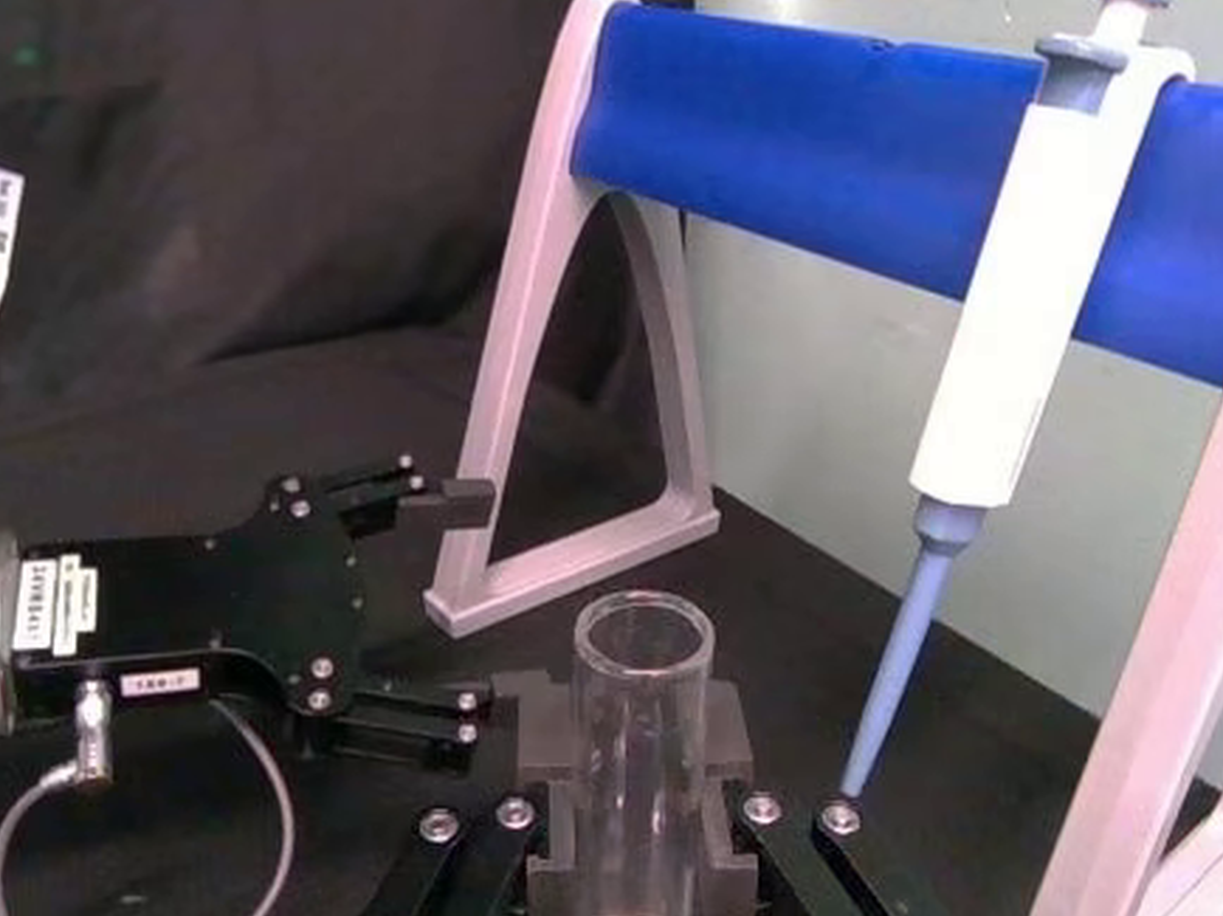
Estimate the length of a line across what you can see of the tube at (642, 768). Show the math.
Real size ≈ 1.6 cm
Edge pixels: (576, 768), (705, 768)
Size in the image = 705 − 576 = 129 px
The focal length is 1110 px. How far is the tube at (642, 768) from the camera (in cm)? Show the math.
Distance = focal length × real size / size in the image = 1110 × 1.6 / 129 = 13.8 cm
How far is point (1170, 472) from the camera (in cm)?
71.9
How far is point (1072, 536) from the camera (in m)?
0.793
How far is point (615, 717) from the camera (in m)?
0.136
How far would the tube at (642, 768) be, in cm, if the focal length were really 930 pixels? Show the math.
Distance = focal length × real size / size in the image = 930 × 1.6 / 129 = 11.5 cm
